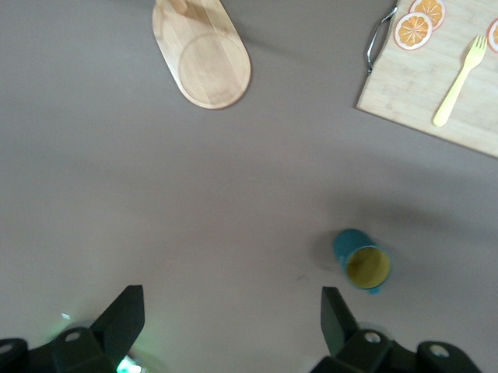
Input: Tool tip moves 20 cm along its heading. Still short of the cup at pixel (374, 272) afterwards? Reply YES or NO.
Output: YES
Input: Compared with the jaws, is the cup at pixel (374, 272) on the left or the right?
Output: right
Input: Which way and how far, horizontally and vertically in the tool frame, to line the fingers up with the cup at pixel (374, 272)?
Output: right by 21.9 cm, then down by 10.8 cm
